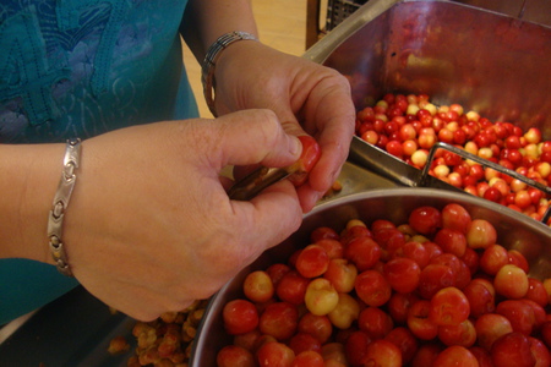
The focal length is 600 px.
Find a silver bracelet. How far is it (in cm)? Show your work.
Pixel: (63, 206)
Opposite edges: (58, 269), (71, 140)
Apparent span = sqrt((71 - 58)^2 + (269 - 140)^2) = 130 px
True span ≈ 6.0 cm
Depth = focal length * true span / apparent span = 600 * 6.0 / 130 = 27.7 cm
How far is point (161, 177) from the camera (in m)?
0.284
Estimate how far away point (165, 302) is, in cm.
31.1
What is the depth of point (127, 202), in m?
0.281
